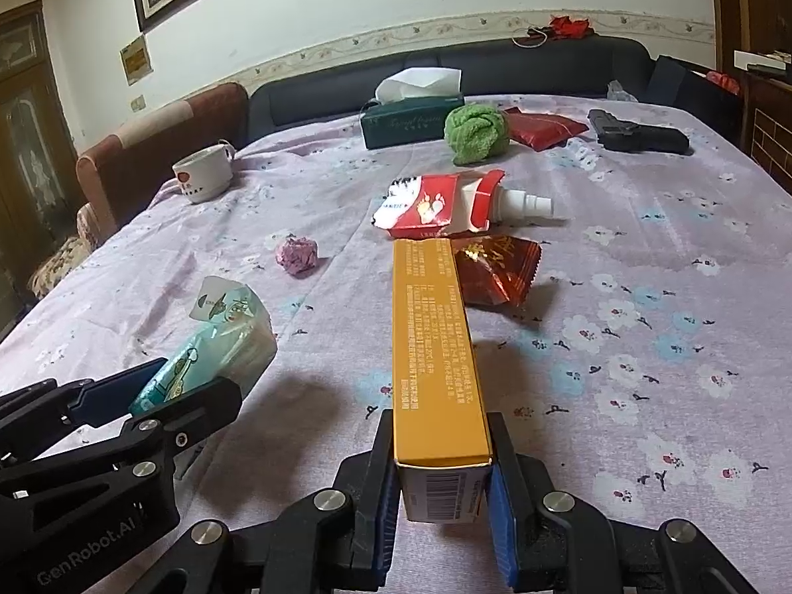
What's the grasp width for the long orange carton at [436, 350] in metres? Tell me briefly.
The real-world width of the long orange carton at [436, 350] is close to 0.023 m.
